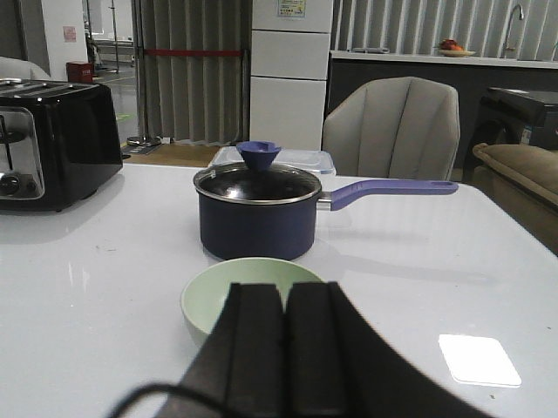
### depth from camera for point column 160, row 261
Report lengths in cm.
roughly 56.1 centimetres

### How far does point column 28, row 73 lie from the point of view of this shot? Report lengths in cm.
roughly 162.7 centimetres

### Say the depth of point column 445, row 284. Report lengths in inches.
roughly 21.4 inches

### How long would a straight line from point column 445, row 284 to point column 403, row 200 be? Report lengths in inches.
roughly 12.0 inches

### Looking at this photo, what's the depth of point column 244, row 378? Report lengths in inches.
roughly 3.1 inches

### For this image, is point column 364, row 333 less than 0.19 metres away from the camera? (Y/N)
Y

